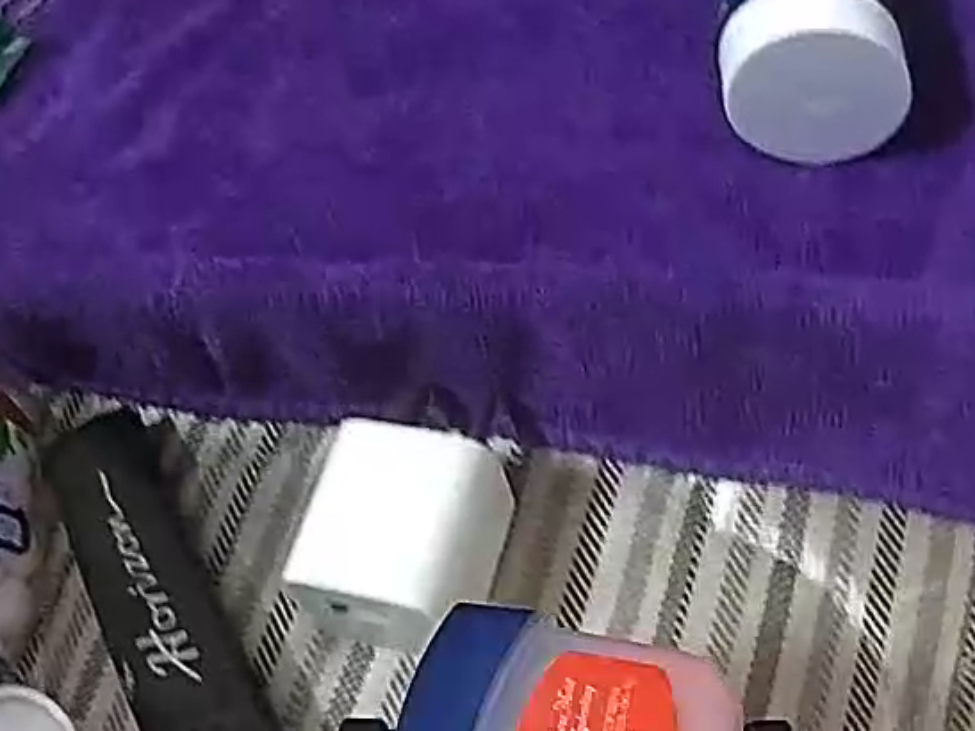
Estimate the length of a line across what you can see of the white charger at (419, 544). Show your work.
True size: about 3.1 cm
Endpoints: (301, 509), (498, 568)
Apparent size = sqrt((498 - 301)^2 + (568 - 509)^2) = 206 px
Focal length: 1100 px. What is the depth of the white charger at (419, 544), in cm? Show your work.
Depth = focal length * true size / apparent size = 1100 * 3.1 / 206 = 16.6 cm
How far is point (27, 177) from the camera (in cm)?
23.8
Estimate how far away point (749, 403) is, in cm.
16.5
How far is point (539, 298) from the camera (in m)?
0.158
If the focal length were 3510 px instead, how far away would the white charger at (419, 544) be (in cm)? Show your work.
Depth = focal length * true size / apparent size = 3510 * 3.1 / 206 = 52.8 cm
